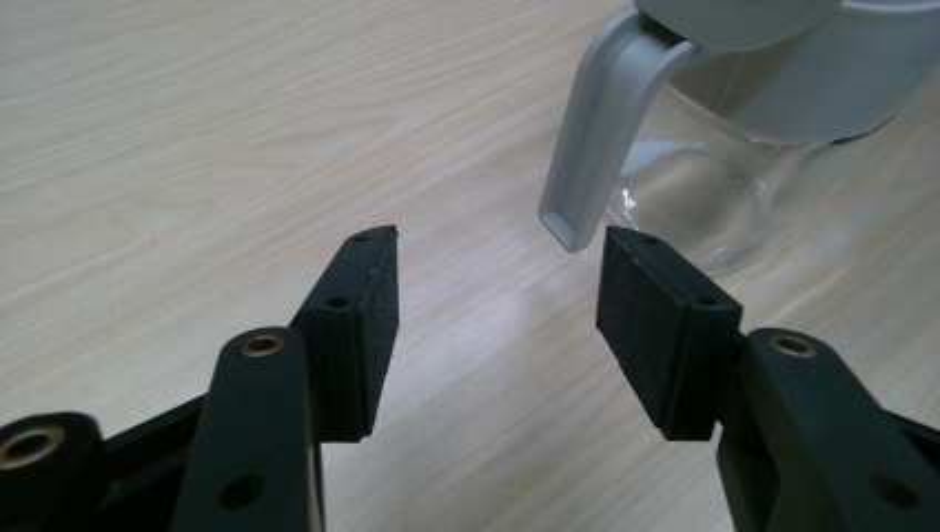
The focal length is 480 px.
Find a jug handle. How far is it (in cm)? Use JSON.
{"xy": [635, 56], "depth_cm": 12.1}
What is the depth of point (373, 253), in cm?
9.7
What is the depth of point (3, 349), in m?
0.16
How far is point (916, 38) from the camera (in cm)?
10.9
